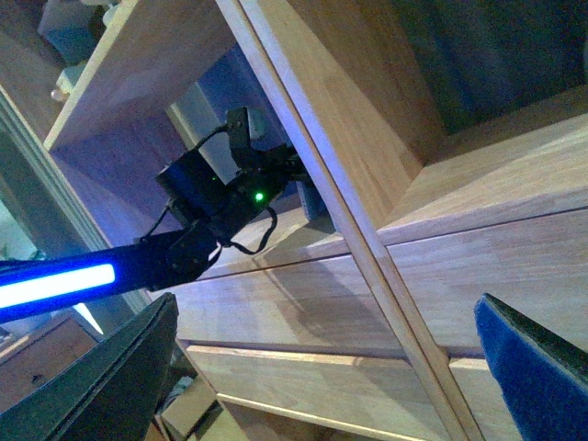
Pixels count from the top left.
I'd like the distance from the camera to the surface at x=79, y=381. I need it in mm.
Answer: 67
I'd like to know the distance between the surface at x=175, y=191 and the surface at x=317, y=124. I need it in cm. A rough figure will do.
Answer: 18
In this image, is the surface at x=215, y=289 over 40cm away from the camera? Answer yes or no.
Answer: yes
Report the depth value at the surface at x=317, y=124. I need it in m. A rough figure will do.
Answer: 0.34
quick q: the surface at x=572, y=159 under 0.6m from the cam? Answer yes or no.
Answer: yes
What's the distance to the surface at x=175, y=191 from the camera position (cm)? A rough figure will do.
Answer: 41
